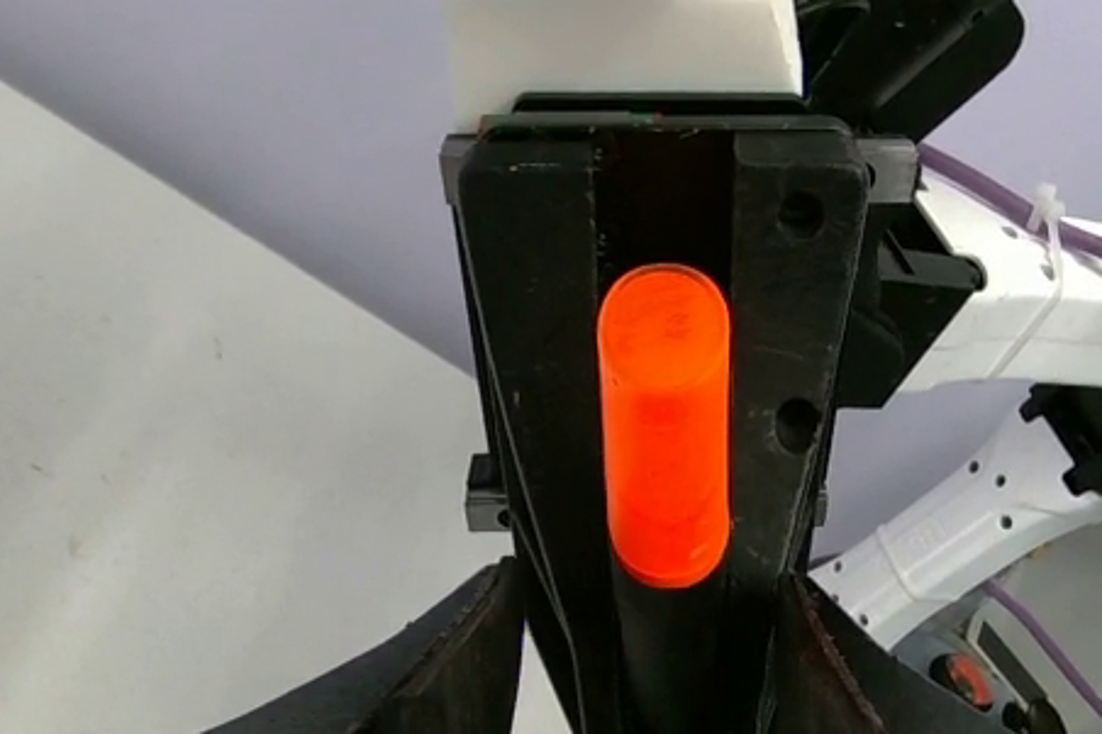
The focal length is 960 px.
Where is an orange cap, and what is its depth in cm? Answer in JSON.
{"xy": [666, 347], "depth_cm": 10.9}
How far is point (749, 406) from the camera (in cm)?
15.3
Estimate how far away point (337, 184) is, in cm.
71.0
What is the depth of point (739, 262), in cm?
14.7
